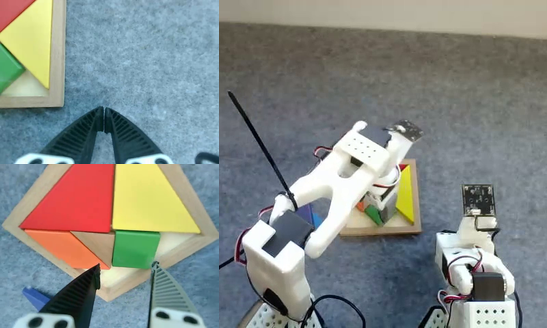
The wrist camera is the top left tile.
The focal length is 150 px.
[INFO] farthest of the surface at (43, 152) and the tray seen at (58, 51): the tray seen at (58, 51)
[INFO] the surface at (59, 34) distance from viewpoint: 5 inches
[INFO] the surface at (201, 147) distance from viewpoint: 5 inches
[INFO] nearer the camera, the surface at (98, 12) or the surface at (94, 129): the surface at (94, 129)
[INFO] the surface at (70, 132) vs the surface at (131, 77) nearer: the surface at (70, 132)
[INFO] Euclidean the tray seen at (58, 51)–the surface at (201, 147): 6 inches
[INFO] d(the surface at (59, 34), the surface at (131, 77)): 3 inches
